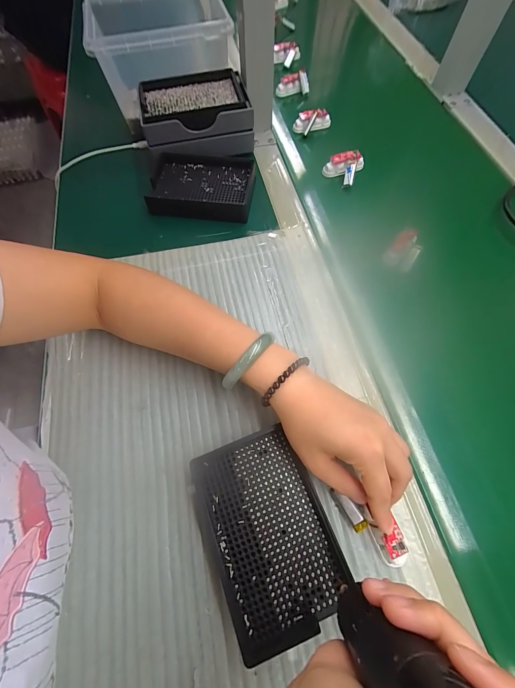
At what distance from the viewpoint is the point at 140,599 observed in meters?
0.233

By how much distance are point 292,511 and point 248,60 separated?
0.559 meters

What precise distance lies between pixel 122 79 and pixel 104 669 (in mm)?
679

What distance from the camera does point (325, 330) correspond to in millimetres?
321

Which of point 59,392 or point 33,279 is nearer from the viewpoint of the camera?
point 33,279

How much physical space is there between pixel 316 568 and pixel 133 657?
152 millimetres

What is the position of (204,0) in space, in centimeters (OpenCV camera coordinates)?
(-9.1, -58.0, 48.1)

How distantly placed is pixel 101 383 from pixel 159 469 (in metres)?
0.110

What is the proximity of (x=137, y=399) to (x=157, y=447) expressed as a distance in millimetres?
53

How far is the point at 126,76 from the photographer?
0.420 m

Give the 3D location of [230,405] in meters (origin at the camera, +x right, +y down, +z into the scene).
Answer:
(-0.028, 0.062, 0.293)

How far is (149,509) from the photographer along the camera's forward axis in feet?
0.843

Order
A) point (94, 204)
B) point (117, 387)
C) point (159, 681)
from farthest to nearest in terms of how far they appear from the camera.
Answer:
point (94, 204), point (117, 387), point (159, 681)

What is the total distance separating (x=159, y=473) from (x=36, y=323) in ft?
0.562

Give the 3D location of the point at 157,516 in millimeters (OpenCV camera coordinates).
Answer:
(-88, 150, 255)

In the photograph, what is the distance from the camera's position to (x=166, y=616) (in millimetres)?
229

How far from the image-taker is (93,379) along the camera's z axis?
0.308 meters

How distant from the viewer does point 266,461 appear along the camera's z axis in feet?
0.848

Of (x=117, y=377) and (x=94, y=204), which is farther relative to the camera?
(x=94, y=204)

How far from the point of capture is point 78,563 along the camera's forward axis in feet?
0.792

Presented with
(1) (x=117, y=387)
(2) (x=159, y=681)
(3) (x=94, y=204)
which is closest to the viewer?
(2) (x=159, y=681)

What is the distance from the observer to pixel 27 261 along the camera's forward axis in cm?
23.5

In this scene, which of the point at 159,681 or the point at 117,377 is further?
the point at 117,377
